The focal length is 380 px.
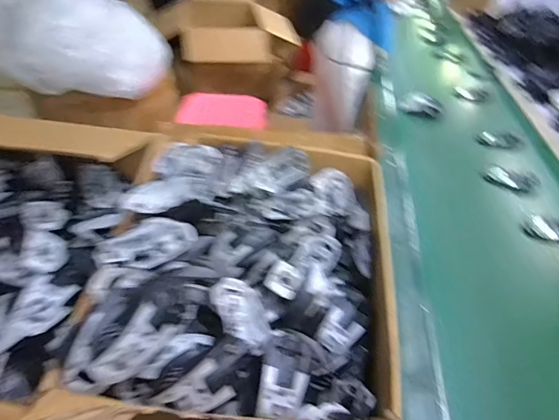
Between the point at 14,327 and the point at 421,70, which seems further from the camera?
the point at 421,70

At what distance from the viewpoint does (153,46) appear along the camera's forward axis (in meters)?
1.404

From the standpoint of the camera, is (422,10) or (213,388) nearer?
(213,388)

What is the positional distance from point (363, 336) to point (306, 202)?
0.269 m

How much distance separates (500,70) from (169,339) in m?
1.417

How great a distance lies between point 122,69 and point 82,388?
111.3cm

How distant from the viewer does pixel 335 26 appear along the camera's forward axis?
1201mm

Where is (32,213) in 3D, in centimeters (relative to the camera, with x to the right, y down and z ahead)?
(-40.1, 0.7, 69.9)

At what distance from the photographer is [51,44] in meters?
1.256

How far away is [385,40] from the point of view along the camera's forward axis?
1278 millimetres

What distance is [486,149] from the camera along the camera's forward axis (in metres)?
0.869

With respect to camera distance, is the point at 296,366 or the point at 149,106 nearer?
the point at 296,366

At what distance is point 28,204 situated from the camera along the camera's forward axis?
71.0cm

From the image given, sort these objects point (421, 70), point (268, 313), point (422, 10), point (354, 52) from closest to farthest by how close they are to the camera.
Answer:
point (268, 313) → point (354, 52) → point (421, 70) → point (422, 10)

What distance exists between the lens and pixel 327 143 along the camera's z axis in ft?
3.011

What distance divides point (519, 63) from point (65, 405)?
1.586 metres

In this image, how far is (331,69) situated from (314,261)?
0.813m

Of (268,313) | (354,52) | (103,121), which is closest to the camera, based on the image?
(268,313)

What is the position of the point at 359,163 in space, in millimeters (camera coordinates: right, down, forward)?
(162, -92, 741)

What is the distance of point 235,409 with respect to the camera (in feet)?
1.487

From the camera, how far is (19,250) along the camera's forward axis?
0.595 meters

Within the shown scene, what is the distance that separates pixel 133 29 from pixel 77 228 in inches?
36.48

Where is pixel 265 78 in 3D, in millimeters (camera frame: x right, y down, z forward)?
(-54, -658, 1976)
